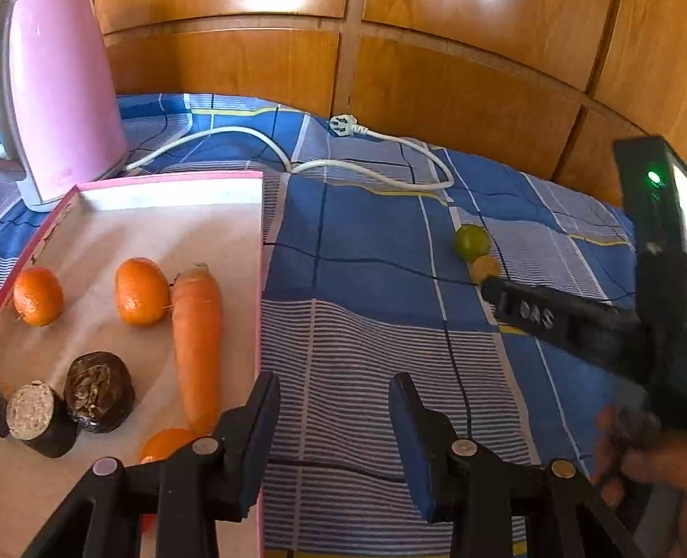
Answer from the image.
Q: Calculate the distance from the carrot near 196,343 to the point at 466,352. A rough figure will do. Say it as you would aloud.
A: One hundred sixty-three millimetres.
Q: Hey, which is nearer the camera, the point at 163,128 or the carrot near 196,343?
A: The carrot near 196,343.
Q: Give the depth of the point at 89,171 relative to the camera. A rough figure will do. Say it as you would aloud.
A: Two hundred fifty-four millimetres.
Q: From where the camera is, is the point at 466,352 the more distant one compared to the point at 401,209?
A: No.
